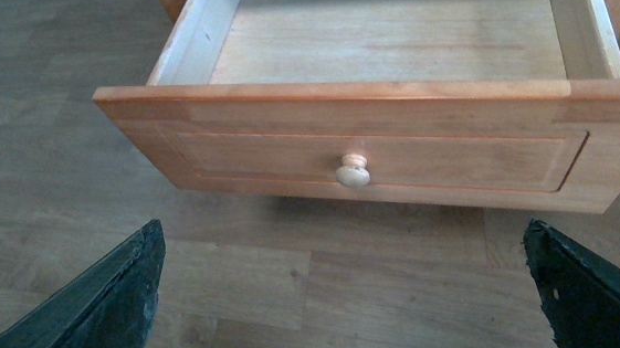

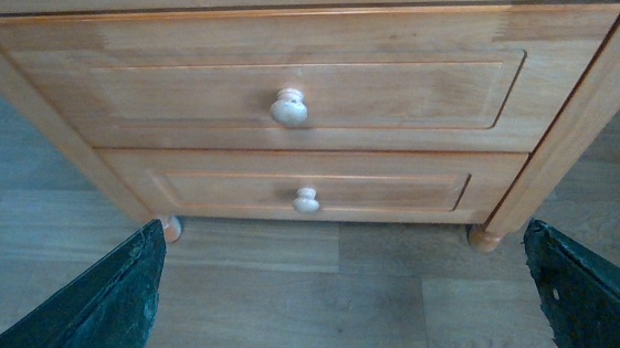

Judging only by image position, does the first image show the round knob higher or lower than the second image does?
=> lower
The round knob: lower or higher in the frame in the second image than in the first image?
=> higher
